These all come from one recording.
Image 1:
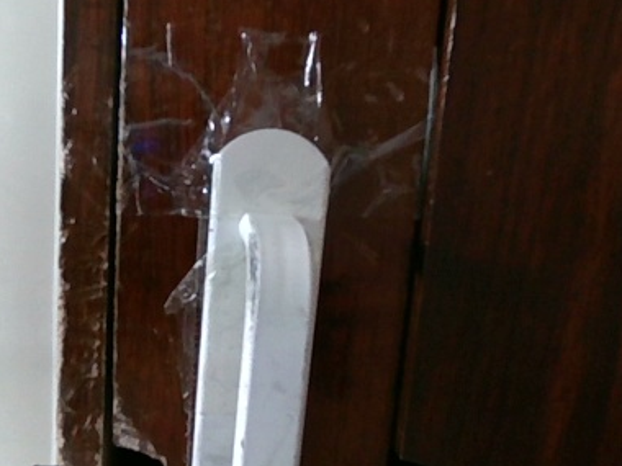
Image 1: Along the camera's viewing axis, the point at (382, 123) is seventeen centimetres out.
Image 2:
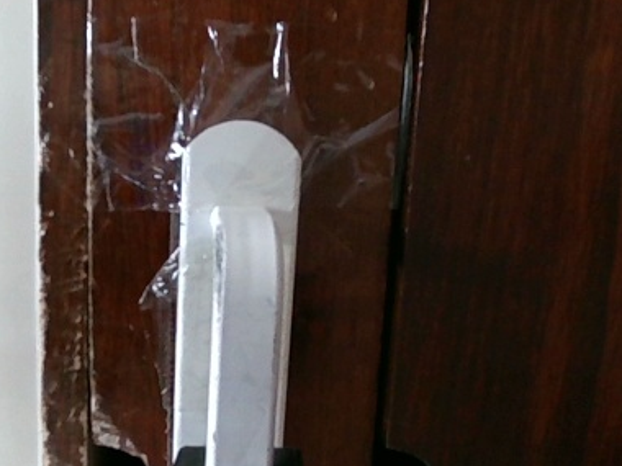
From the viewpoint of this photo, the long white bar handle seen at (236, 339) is fourteen centimetres away.
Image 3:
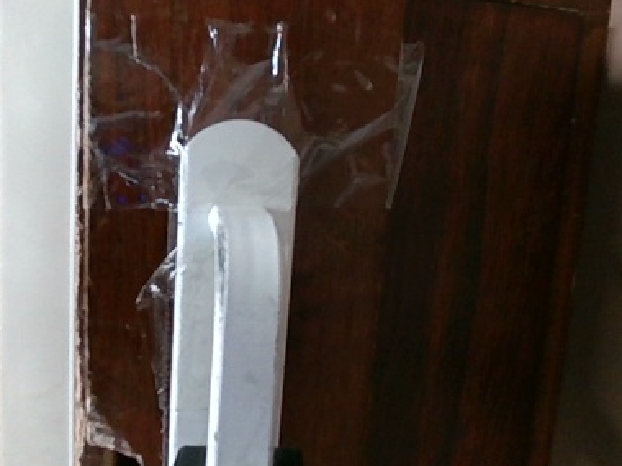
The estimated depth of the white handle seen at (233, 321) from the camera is fourteen centimetres.
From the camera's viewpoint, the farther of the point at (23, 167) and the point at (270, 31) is the point at (23, 167).
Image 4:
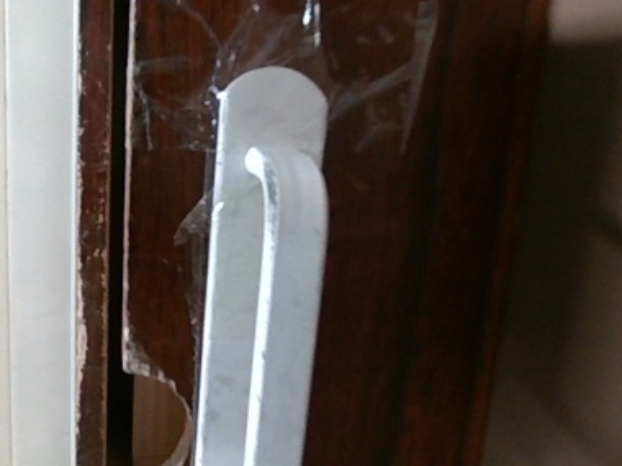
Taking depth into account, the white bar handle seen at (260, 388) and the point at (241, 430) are four centimetres apart.
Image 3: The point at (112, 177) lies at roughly sixteen centimetres from the camera.
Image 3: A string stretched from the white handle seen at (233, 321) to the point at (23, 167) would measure thirteen centimetres.
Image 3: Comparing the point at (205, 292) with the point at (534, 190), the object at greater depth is the point at (534, 190).
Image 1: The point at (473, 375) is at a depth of nineteen centimetres.
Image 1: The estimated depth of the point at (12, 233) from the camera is sixteen centimetres.
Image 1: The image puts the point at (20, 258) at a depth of sixteen centimetres.
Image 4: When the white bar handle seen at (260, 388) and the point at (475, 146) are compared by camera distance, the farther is the point at (475, 146).
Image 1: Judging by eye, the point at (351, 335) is eighteen centimetres from the camera.
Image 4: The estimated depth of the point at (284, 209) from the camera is fifteen centimetres.
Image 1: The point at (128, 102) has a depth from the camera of fifteen centimetres.
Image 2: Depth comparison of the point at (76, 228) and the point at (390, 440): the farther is the point at (390, 440).
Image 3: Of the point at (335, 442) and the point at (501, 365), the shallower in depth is the point at (335, 442).
